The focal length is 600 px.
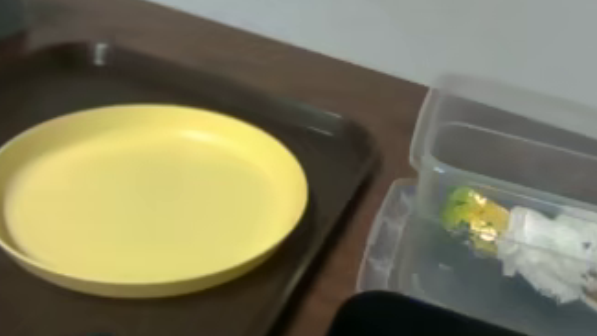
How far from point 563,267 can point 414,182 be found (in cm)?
13.8

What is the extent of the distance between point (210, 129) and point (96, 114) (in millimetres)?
77

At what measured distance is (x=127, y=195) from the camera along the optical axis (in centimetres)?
39.8

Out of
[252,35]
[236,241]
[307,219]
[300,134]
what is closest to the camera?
[236,241]

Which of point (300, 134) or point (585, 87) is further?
point (585, 87)

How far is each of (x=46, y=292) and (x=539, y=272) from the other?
0.262m

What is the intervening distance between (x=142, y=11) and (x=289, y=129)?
284mm

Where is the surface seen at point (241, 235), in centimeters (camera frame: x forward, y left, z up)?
(37.3, 3.2, -4.1)

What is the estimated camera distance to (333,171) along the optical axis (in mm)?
447

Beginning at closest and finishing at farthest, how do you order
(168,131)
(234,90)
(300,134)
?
(168,131), (300,134), (234,90)

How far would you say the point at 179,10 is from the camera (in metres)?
0.699

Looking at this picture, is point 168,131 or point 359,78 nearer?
point 168,131

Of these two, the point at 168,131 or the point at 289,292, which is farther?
the point at 168,131

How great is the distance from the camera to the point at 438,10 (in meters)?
0.573

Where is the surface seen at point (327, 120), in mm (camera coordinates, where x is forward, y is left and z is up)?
(492, -26, 39)

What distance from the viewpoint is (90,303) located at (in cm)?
32.3

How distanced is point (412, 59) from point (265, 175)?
258 mm

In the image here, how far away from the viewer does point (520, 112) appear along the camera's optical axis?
1.207ft

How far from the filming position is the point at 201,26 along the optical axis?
670 mm

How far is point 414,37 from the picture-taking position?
0.596m

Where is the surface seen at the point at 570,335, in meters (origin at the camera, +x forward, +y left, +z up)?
(0.322, -0.156, -0.096)

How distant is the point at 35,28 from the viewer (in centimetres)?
60.9

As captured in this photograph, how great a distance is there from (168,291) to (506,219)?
0.659ft
